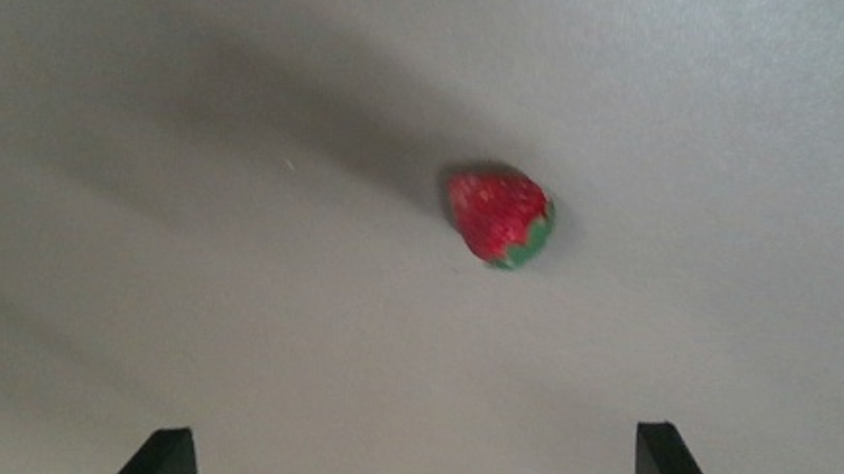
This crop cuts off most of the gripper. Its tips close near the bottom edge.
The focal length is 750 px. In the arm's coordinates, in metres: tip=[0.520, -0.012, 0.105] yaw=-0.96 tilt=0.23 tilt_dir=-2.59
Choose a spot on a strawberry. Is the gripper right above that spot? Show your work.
Strawberry: at (500, 209)
Where the gripper would land: (439, 253)
Error right in the picture ≈ 0.020 m
Error up in the picture ≈ 0.022 m
Picture right, in the arm's axes = (cos(yaw), sin(yaw)) = (cos(-0.96), sin(-0.96)) = (0.574, -0.819)
Picture up, in the arm's axes = (-sin(yaw), cos(yaw)) = (0.819, 0.574)
Move = error right * picture right + error up * picture up = 0.020 * (0.574, -0.819) + 0.022 * (0.819, 0.574) = (0.029, -0.004) m
Target = tip + move = (0.520, -0.012) + (0.029, -0.004) = (0.549, -0.016) m
Distance to move = sqrt(0.029^2 + (-0.004)^2) = 0.029 m
Lined up (within 0.02 m)? 0.029 >= 0.02, so no
